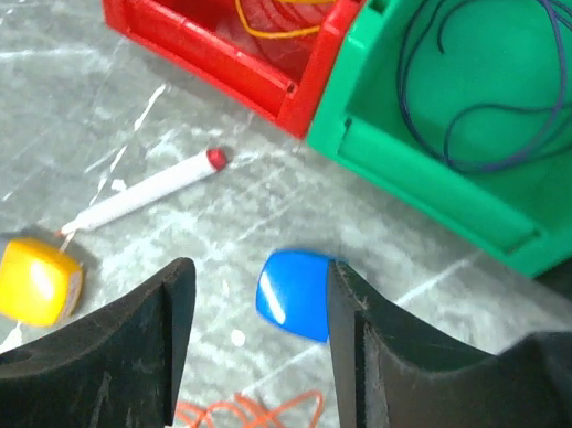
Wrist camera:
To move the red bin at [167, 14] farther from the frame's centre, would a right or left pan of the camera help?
right
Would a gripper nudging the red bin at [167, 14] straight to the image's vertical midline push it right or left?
right
